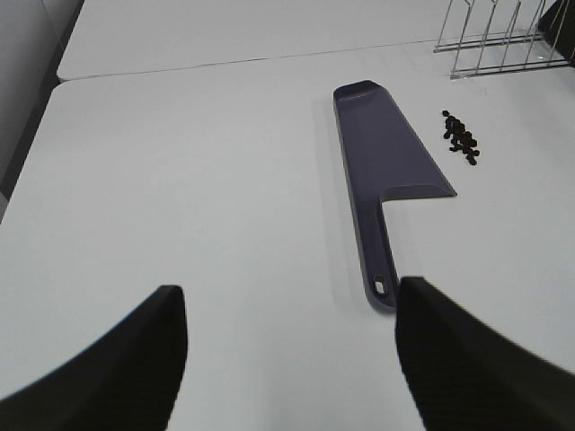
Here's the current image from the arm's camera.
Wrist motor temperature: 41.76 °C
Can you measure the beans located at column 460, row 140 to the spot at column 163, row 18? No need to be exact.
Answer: Straight line: 57 centimeters.
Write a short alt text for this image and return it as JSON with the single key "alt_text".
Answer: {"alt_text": "A dark dustpan lying on a white table next to a small pile of dark pieces, with a wire rack at the edge"}
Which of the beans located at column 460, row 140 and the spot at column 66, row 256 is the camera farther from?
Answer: The beans located at column 460, row 140 is the farther one.
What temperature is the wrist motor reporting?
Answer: 41.76 °C
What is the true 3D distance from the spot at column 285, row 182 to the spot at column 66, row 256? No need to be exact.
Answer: Approximately 25 centimeters.
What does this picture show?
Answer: A white tabletop holds a dark dustpan and a small cluster of dark bits, with part of a metal wire rack at the top right and two dark gripper fingers at the bottom.
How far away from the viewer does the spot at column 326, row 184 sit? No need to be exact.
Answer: Around 52 centimeters.
